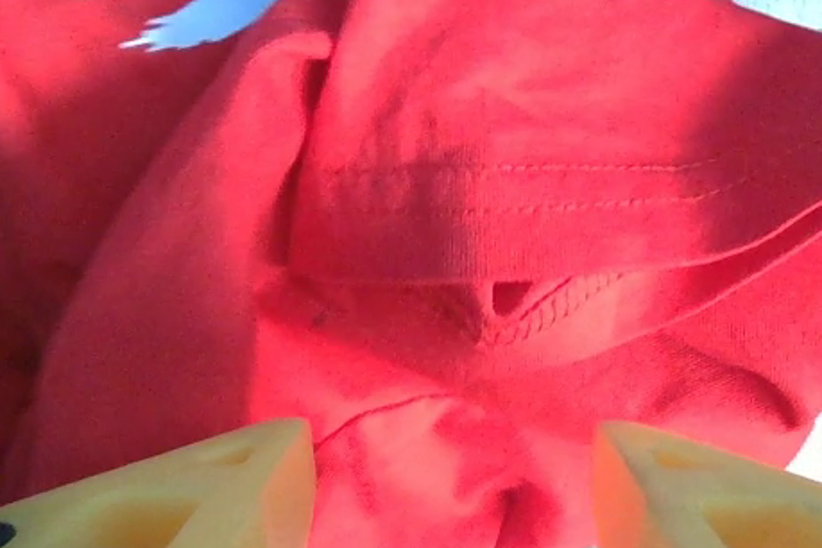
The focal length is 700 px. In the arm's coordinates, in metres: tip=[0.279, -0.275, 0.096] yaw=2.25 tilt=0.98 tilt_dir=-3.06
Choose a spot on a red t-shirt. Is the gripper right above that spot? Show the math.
Red t-shirt: at (480, 197)
Going straight down, the gripper lands at: (308, 443)
Gap right in the image ≈ 0.007 m
Gap up in the image ≈ 0.038 m
Image right, in the arm's axes = (cos(yaw), sin(yaw)) = (cos(2.25), sin(2.25)) = (-0.628, 0.778)
Image up, in the arm's axes = (-sin(yaw), cos(yaw)) = (-0.778, -0.628)
Move = gap right × image right + gap up × image up = 0.007 × (-0.628, 0.778) + 0.038 × (-0.778, -0.628) = (-0.034, -0.018) m
Target = tip + move = (0.279, -0.275) + (-0.034, -0.018) = (0.245, -0.293) m
Length of the move = √((-0.034)² + (-0.018)²) = 0.038 m
Lined up (within 0.02 m)? 0.038 ≥ 0.02, so no
